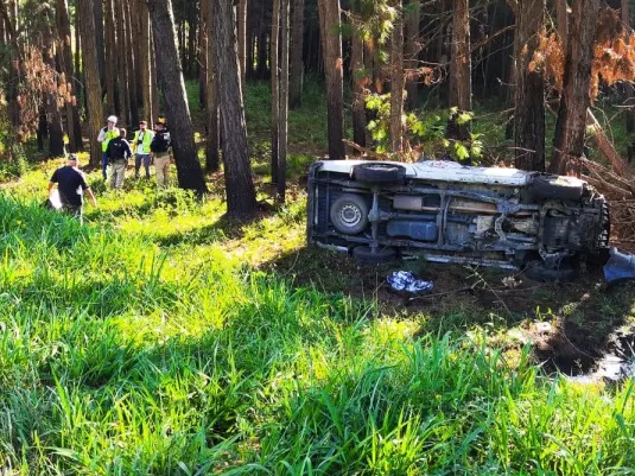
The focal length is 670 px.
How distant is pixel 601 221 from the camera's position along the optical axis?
9146 mm

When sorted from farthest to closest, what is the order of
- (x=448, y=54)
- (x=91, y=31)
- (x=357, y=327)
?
(x=448, y=54) > (x=91, y=31) > (x=357, y=327)

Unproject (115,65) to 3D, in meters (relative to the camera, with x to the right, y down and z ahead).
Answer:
(-7.66, -6.53, 25.55)

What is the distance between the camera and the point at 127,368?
4.54m

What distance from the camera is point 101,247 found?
733 centimetres

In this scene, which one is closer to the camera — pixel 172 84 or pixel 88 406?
pixel 88 406

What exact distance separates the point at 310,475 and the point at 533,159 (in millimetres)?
11112

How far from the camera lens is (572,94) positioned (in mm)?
10776

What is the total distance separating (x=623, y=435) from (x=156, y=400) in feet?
8.65

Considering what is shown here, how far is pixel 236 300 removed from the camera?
6064 mm

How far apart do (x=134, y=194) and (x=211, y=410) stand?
11.3 metres

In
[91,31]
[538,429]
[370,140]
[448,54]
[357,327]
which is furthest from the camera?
[448,54]

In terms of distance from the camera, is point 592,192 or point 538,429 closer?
point 538,429

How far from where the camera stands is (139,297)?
605 cm

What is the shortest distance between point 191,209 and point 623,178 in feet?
25.7

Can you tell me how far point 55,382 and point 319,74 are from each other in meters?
35.9

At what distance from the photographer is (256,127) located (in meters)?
26.1

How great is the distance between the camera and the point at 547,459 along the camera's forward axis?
11.4 feet

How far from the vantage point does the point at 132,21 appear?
2457 centimetres

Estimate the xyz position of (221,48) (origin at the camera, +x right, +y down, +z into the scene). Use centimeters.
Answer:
(-174, -343, 1213)

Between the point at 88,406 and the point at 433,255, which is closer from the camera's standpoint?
the point at 88,406

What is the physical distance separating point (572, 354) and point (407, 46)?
1424 cm

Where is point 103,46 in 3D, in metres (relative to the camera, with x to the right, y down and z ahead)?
(-9.15, -8.19, 28.85)
